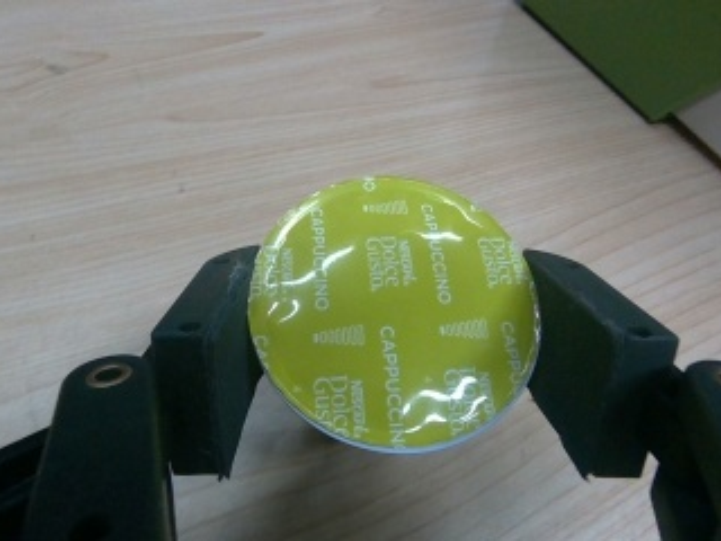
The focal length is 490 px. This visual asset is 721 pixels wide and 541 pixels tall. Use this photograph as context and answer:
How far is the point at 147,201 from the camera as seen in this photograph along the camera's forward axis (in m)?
0.169

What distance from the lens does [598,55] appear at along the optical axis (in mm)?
245

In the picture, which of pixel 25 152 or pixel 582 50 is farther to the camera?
pixel 582 50

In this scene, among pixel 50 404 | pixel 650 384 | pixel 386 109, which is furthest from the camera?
pixel 386 109

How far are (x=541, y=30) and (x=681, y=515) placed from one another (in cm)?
27.0

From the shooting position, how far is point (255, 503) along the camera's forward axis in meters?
0.120

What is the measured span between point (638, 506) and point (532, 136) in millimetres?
148

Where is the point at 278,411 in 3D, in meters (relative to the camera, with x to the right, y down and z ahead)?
(-0.023, 0.038, 0.133)

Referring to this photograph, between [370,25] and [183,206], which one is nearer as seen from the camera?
[183,206]

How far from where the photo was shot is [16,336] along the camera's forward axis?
0.444 ft

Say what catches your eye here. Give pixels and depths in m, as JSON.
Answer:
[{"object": "coffee capsule", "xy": [397, 307], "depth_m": 0.089}, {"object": "green lid", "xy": [681, 46], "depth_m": 0.208}]

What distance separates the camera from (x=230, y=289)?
0.277ft

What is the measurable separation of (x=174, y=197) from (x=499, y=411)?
136 millimetres

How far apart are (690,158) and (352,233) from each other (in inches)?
7.83

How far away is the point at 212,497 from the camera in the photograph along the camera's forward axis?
0.119 metres

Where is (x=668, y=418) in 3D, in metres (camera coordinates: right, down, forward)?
(0.045, 0.022, 0.072)

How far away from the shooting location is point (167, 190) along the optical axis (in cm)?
17.3

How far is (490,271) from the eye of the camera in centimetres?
9.4
